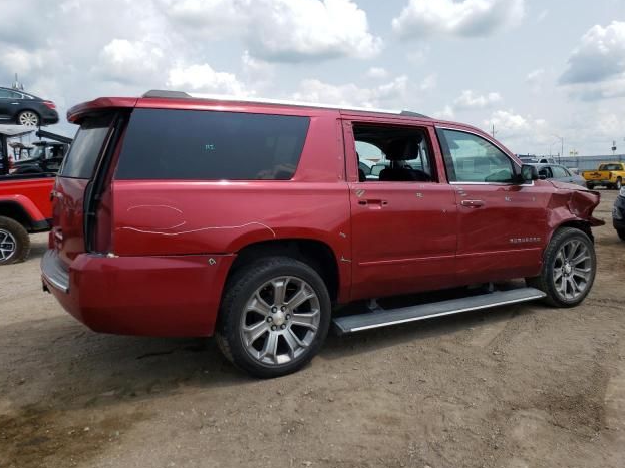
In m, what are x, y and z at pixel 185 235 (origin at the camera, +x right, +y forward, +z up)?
(-0.75, 3.01, -0.01)

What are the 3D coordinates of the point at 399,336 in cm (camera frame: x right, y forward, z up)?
(73, 425, -85)

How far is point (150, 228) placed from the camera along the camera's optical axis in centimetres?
293

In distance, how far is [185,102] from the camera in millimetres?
3203

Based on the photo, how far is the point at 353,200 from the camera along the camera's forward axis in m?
3.63

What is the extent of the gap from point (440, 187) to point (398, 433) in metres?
2.09

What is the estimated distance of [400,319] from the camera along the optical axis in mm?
3870

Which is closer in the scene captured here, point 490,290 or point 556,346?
point 556,346

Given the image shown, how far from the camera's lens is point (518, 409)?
2.98m

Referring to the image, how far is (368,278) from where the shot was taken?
3774 millimetres

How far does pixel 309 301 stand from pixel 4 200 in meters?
6.60

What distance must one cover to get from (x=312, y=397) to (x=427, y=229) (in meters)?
1.62

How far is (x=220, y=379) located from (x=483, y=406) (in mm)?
1689

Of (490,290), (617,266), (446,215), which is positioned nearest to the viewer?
(446,215)

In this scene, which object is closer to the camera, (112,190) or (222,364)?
(112,190)

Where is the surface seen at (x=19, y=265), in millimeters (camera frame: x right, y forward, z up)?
(-4625, 8035, -491)

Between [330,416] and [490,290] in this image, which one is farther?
[490,290]

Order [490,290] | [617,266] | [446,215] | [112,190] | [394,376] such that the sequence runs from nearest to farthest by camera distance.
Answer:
[112,190] → [394,376] → [446,215] → [490,290] → [617,266]

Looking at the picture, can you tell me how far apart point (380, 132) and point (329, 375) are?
2083 millimetres

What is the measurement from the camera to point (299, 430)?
2.78 meters

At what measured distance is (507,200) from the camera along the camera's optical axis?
14.7ft

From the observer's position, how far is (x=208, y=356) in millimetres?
3850

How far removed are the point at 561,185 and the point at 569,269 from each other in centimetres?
82
